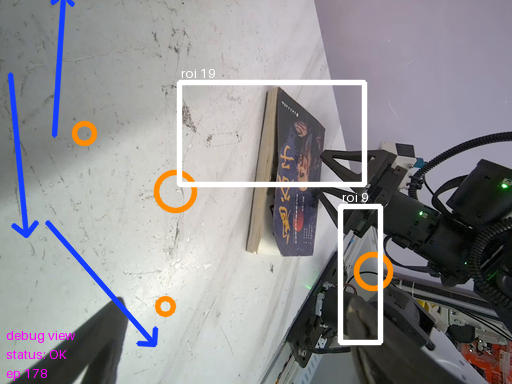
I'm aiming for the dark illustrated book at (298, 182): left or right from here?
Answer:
right
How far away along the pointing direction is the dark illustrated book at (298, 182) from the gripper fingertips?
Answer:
approximately 0.234 m
